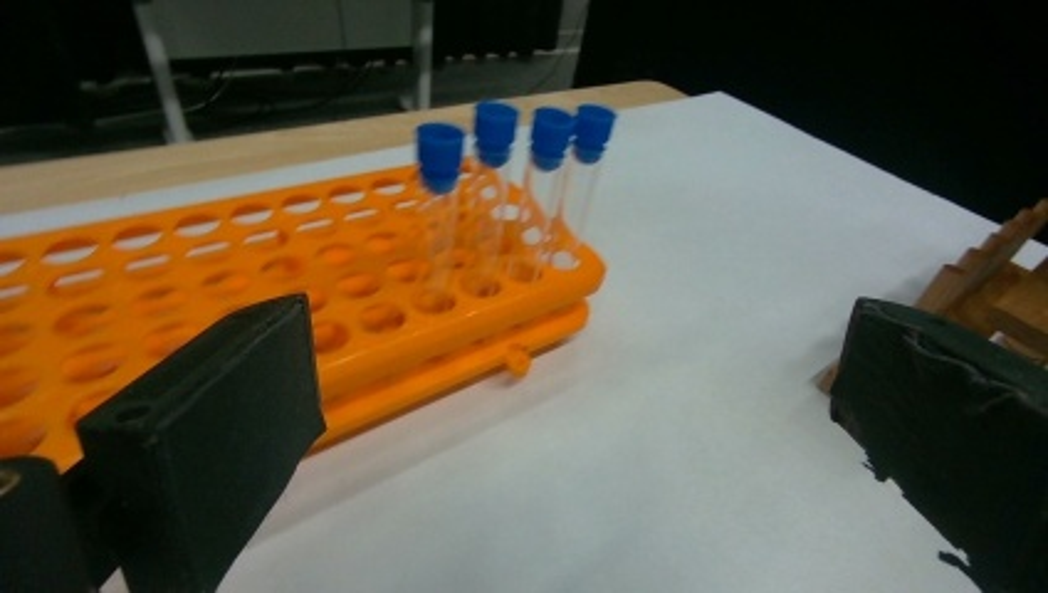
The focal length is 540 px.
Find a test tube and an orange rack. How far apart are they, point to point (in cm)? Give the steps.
Test tube: at (594, 117), depth ≈ 20.7 cm
Orange rack: at (117, 287), depth ≈ 19.9 cm
Gap in the image plane ≈ 19.1 cm
Depth gap = 20.7 − 19.9 = 0.8 cm
Total distance = √(gap in the image plane² + depth gap²) = √(19.1² + 0.8²) = 19.1 cm
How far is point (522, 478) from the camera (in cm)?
21.8
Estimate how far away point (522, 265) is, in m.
0.236
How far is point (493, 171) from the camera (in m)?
0.199
